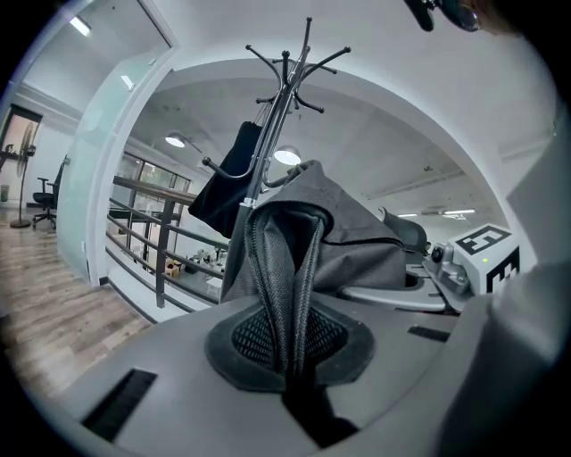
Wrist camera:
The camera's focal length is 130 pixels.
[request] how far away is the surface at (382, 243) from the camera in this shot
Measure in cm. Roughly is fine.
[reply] 14 centimeters
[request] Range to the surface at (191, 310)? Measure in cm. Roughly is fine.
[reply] 75 centimeters
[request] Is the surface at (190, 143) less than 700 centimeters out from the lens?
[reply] yep
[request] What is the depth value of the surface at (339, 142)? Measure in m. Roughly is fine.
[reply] 3.06 meters
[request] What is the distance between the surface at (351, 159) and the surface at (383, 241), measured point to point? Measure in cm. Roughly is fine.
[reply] 440 centimeters
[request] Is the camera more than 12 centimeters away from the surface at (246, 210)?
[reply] yep
